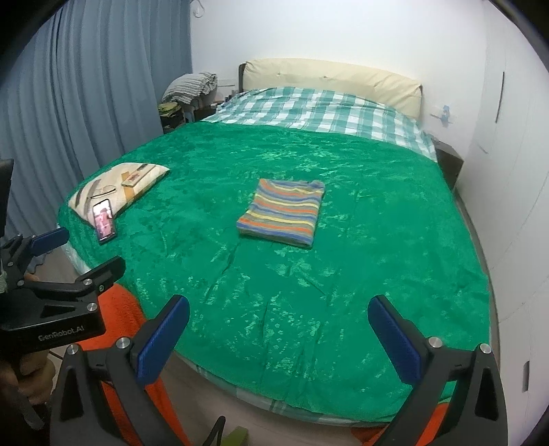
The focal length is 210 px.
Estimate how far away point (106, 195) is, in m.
0.60
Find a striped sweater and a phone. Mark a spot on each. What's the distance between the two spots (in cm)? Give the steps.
Striped sweater: at (283, 211), depth: about 58.2 cm
Phone: at (103, 220), depth: about 53.1 cm
Offset across the image: about 59.0 cm
Depth offset = 58.2 - 53.1 = 5.1 cm
Straight-line distance = sqrt(offset across the image^2 + depth offset^2) = sqrt(59.0^2 + 5.1^2) = 59.2 cm
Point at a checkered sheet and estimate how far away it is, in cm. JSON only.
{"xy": [307, 109], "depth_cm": 138.4}
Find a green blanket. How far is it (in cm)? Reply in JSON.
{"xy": [279, 323], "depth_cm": 37.1}
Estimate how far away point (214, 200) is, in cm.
63.7
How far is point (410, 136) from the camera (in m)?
1.19
